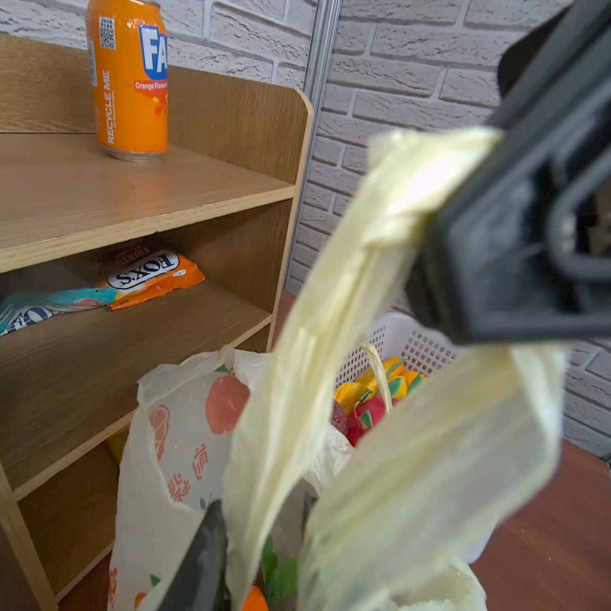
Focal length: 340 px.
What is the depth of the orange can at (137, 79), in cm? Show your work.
Real size: about 6.4 cm
Edge pixels: (91, 81), (167, 79)
Size in the image = sqrt((167 - 91)^2 + (81 - 79)^2) = 76 px
Distance = focal length * real size / size in the image = 340 * 6.4 / 76 = 28.6 cm
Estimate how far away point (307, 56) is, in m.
0.68
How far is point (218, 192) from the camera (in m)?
0.29
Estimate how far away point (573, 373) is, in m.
0.60
